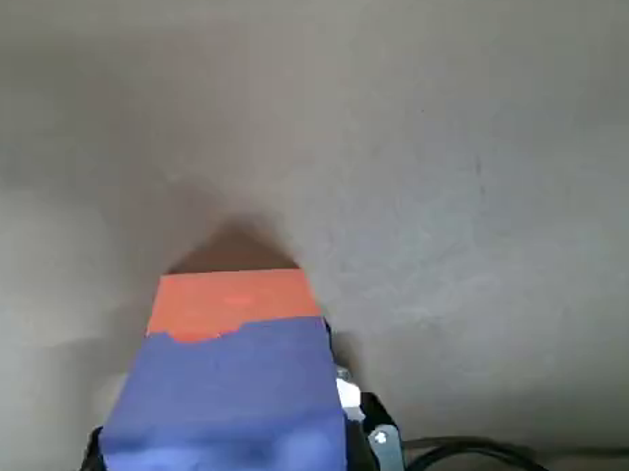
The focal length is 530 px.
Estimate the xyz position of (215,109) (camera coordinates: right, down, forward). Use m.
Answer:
(-0.041, -0.052, 0.214)

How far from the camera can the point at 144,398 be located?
5.26 inches

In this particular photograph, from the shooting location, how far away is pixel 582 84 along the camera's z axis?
233mm

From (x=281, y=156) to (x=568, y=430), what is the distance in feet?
0.695

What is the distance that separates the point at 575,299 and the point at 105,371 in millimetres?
228

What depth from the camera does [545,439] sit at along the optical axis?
28.5 centimetres

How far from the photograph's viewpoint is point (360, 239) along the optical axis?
239mm

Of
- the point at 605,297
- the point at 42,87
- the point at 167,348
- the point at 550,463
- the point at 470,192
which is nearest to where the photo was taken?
the point at 167,348

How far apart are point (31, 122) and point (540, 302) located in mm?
242

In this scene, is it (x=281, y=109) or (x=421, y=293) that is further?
(x=421, y=293)

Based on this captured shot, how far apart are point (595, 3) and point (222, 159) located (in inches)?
6.49

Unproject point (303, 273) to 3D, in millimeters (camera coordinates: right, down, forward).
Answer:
(-5, 17, 233)

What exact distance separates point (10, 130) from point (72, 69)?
0.036 m

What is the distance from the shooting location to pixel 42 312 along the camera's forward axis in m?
0.227

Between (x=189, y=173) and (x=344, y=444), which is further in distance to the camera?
(x=189, y=173)

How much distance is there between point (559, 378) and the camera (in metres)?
0.275

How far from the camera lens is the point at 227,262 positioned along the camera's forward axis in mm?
233

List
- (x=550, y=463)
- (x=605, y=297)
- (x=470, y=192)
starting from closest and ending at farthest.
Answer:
(x=470, y=192), (x=605, y=297), (x=550, y=463)

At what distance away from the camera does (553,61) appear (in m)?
0.229

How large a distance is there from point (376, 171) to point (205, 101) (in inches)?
3.08

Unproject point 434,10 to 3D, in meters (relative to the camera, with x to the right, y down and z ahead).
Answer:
(0.047, -0.090, 0.216)

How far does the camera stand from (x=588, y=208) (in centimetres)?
25.0
